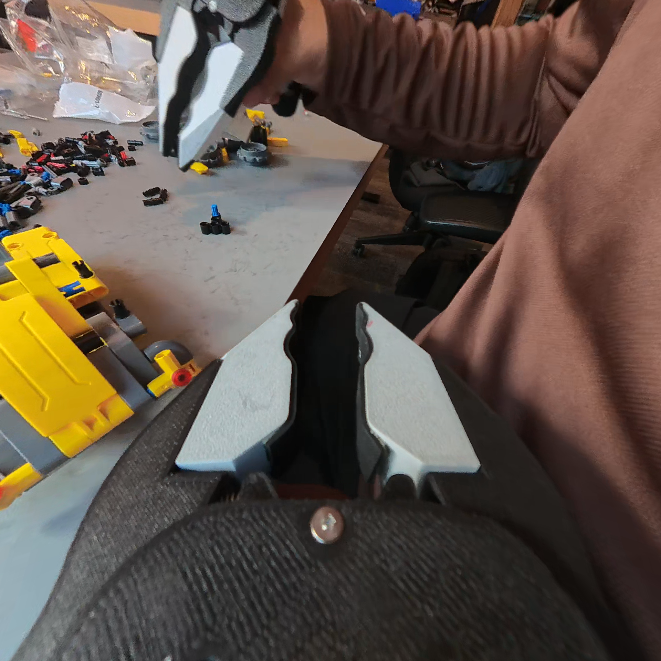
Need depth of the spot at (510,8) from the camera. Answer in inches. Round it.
Around 97 in
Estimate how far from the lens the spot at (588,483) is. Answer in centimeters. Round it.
Around 10 cm
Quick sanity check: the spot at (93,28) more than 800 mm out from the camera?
Nope
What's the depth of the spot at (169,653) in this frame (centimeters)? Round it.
Around 4 cm
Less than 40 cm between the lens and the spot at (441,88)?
Yep
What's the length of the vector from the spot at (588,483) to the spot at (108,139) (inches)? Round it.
Around 20 in
